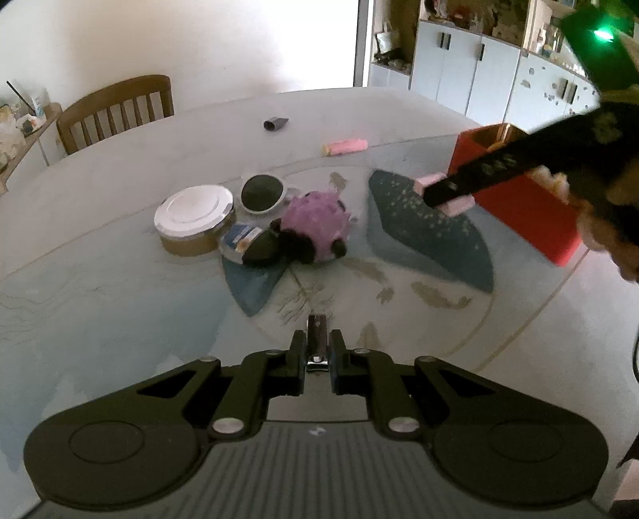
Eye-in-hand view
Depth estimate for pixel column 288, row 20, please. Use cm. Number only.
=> 88.9
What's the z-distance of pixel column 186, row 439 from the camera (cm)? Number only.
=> 5.2
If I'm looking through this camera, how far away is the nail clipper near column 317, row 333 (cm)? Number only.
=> 14.5
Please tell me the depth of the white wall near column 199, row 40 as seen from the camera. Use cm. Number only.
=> 80.2
